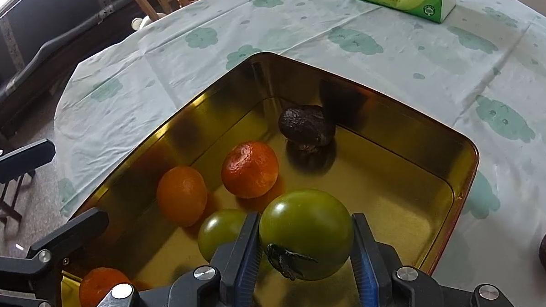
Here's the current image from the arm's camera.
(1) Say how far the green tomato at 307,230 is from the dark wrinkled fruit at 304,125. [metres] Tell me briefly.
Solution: Best guess: 0.101m.
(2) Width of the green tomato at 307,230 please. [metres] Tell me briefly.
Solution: Around 0.035m across.
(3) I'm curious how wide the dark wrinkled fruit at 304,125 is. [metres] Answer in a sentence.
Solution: It measures about 0.036m.
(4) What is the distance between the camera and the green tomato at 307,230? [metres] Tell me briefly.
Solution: 0.097m.
